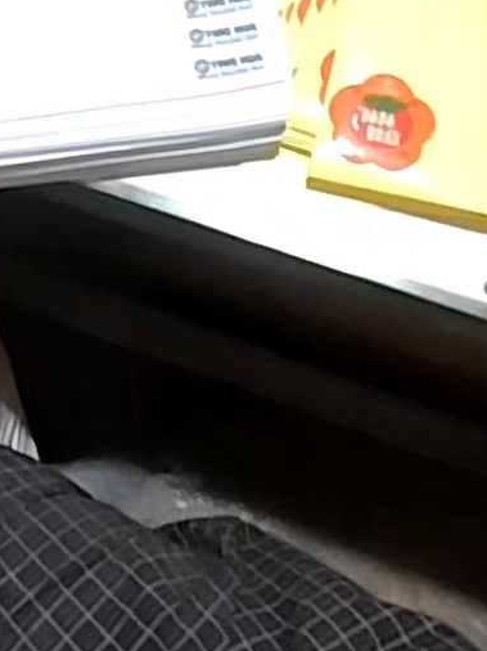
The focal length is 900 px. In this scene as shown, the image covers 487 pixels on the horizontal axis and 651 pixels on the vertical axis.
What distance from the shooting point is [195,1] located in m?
0.473

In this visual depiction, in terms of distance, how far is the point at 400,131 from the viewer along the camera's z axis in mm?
477

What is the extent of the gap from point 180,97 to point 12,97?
0.089 m

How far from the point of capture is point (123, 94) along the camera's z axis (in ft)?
1.515

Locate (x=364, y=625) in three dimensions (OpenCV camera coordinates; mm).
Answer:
(60, 151, 484)

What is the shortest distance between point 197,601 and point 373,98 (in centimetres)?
27.4

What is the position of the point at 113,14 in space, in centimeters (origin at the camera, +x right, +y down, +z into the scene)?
(-7.1, -17.0, 47.2)

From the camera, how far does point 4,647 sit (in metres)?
0.434

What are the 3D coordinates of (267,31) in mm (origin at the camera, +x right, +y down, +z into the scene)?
(13, -157, 469)

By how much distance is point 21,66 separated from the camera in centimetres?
46.2

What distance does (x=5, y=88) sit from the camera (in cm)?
45.7

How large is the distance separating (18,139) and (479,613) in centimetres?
65.7

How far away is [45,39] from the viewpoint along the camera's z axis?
467 mm

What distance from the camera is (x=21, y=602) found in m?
0.445

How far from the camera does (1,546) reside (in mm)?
456
